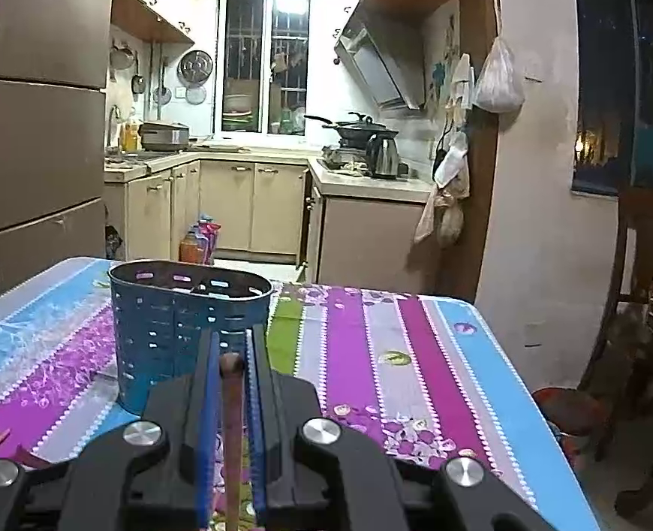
Q1. Measure how far the point at (329, 25) and the point at (208, 161) are from each other. Report lengths in m. Round it. Answer in a sentence.
A1. My estimate is 1.5 m.

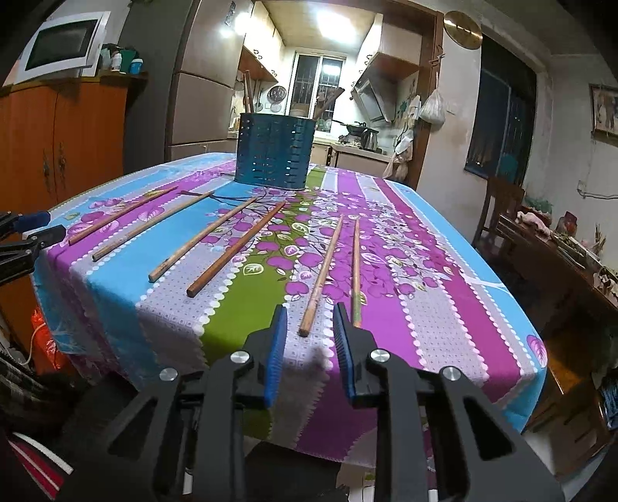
Q2. Measure how far the point at (452, 255) and the point at (245, 351) are from each other. Report lengths in m. Round it. Answer in a sentence.
A2. My estimate is 0.3 m.

